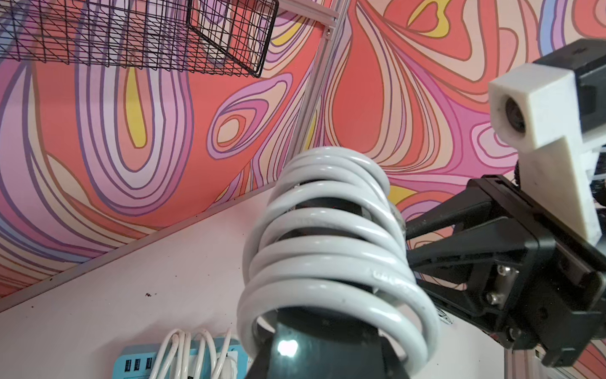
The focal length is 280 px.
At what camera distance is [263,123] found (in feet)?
2.42

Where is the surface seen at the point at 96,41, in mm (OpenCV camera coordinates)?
(-267, -179, 391)

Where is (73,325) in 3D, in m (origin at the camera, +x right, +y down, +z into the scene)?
(-0.326, 0.182, 0.421)

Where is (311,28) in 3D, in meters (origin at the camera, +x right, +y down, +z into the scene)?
(0.023, -0.361, 0.686)

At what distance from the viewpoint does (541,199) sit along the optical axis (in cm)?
16.4

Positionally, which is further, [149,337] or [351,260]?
[149,337]

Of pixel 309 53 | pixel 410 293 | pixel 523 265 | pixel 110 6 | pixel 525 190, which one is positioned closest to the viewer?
pixel 410 293

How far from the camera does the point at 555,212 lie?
6.10 inches

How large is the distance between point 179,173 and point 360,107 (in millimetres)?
467

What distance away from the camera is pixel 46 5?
1.121 ft

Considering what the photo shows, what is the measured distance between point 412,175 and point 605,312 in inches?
23.55

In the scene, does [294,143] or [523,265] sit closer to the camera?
[523,265]

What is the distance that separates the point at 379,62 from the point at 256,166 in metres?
0.41

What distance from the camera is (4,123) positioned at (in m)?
0.37

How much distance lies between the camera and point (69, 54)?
379 mm

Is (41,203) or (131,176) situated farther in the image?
(131,176)

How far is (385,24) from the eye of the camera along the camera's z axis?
66.4 cm

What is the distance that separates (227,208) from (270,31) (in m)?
0.46

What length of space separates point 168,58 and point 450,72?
55.5 cm

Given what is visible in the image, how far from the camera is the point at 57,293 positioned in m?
0.45

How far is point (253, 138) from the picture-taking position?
2.414 feet

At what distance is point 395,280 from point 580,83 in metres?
0.12

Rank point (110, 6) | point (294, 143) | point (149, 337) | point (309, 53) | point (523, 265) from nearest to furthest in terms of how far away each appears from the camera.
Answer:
1. point (523, 265)
2. point (110, 6)
3. point (149, 337)
4. point (309, 53)
5. point (294, 143)
